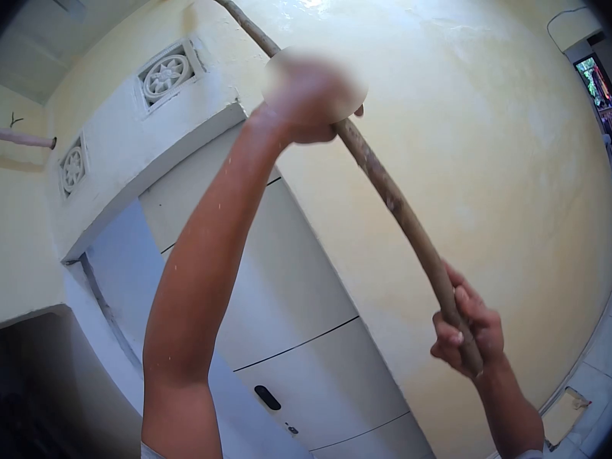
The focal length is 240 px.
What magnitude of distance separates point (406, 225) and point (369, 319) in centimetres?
30.8

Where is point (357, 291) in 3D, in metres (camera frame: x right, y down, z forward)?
(0.103, 0.125, 0.457)

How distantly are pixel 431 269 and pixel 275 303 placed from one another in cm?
42.0

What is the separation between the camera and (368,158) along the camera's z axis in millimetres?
233

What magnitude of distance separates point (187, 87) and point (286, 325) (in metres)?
0.64

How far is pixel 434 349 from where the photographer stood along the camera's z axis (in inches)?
8.46

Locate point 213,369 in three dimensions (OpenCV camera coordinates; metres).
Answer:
(-0.272, 0.413, 0.567)

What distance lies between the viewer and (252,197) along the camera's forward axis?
21.2cm

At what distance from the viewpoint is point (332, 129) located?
25.4 cm

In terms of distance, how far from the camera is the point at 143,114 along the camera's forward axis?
0.44m

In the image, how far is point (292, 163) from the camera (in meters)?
0.44

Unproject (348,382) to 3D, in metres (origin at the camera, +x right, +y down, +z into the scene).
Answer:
(0.128, 0.451, 0.581)

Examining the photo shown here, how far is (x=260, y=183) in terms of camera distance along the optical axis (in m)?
0.21

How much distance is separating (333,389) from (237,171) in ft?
2.16

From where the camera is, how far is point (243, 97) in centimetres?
45.2

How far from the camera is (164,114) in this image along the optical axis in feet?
1.46
